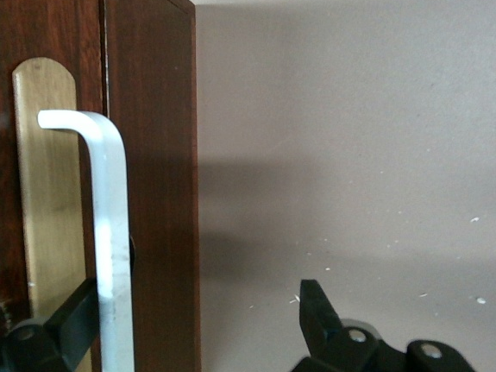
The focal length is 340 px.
Question: Estimate how far the handle at pixel (x=100, y=134) sits to the left or right of the gripper tips.
Answer: Left: 34mm

